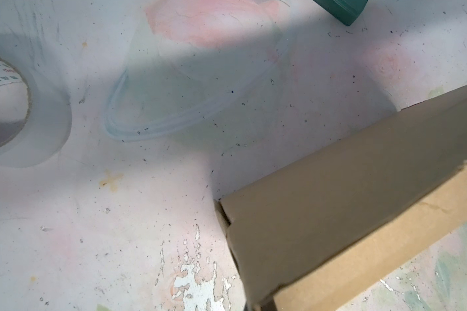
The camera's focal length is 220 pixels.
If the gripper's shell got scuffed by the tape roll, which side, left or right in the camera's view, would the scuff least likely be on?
right

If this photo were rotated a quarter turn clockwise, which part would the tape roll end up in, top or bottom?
top

